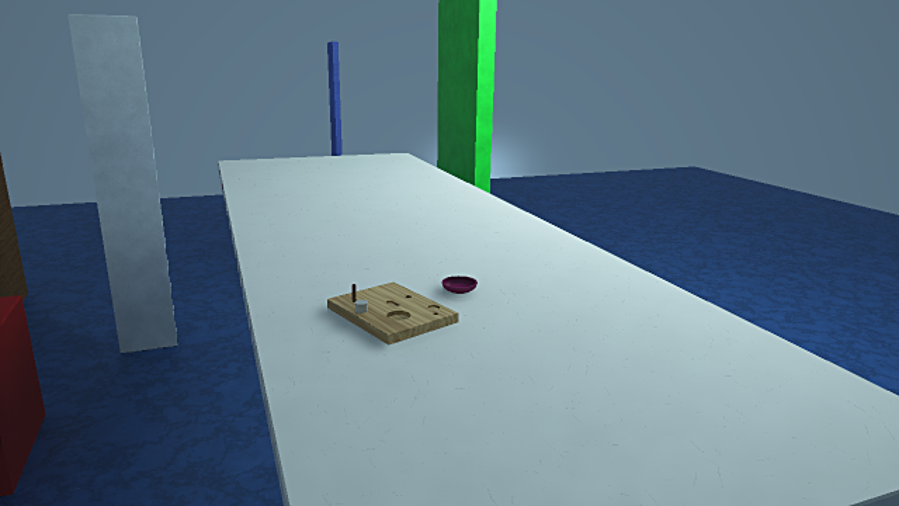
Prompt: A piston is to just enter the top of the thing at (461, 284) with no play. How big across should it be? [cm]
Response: approximately 4.8 cm

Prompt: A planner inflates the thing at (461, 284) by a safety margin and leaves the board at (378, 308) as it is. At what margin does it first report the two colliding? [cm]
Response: approximately 5.3 cm

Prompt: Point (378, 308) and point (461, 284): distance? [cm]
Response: approximately 16.8 cm

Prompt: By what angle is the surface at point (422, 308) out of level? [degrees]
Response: approximately 1 degree

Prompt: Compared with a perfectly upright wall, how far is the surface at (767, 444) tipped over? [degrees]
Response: approximately 90 degrees

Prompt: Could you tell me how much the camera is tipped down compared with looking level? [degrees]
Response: approximately 18 degrees

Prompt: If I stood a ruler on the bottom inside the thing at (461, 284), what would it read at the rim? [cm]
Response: approximately 1.0 cm

